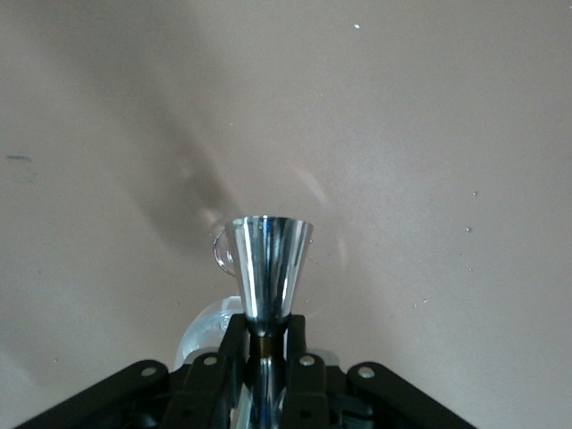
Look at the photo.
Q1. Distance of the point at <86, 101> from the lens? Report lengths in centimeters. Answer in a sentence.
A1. In camera coordinates, the point at <86, 101> has a depth of 28.3cm.

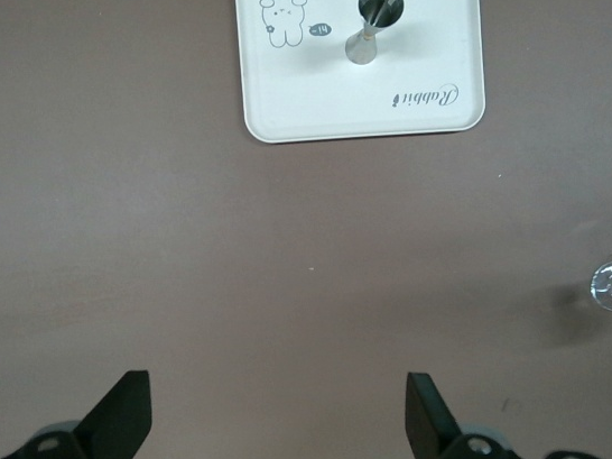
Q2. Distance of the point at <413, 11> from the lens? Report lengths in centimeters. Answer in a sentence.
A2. In camera coordinates, the point at <413, 11> has a depth of 55.7cm.

